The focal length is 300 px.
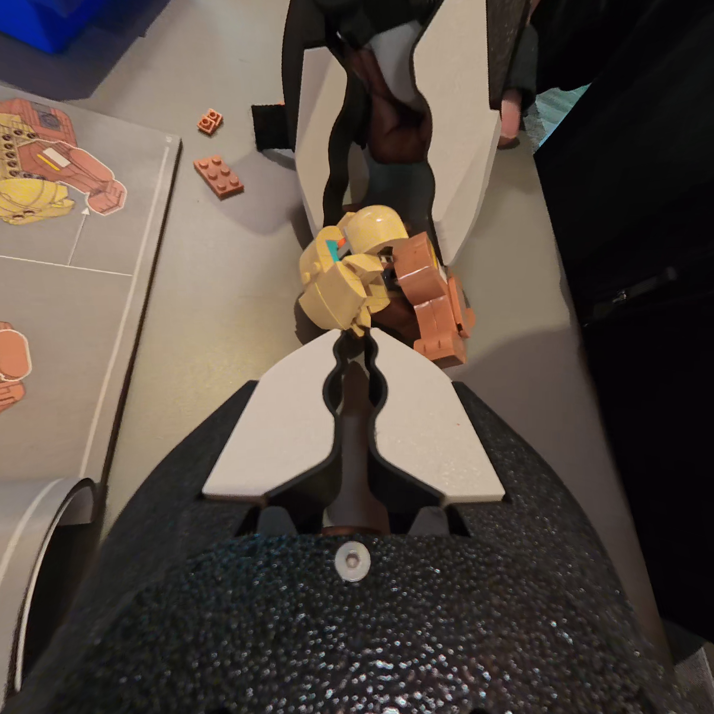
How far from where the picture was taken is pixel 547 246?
26.7 centimetres

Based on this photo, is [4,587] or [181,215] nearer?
[4,587]

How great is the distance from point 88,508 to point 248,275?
0.396ft

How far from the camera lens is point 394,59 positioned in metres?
0.14

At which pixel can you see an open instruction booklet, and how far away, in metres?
(96,289), 0.134 metres

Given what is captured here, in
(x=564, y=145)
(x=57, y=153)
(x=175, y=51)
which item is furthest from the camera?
(x=564, y=145)

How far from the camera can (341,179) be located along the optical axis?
0.15m

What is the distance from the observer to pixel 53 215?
13.8 centimetres

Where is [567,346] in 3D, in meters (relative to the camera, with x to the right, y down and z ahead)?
(0.165, -0.009, 0.236)

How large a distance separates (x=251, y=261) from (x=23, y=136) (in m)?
0.12

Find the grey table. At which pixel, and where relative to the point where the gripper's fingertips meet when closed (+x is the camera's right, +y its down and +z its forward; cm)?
[216,309], offset (-7.1, -1.4, 1.1)

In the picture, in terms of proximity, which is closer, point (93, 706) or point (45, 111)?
point (93, 706)

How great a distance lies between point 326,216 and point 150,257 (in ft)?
0.29

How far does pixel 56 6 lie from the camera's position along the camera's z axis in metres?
0.14

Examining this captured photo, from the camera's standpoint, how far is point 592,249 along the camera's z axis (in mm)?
239

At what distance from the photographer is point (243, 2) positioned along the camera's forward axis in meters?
0.23

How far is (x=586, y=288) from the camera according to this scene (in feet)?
0.81

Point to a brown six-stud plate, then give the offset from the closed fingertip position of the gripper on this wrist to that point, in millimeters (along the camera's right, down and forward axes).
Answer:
[218, 177], offset (-80, -93, 31)

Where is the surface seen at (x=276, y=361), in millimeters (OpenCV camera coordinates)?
(-42, 2, 155)

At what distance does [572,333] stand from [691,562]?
0.16 m
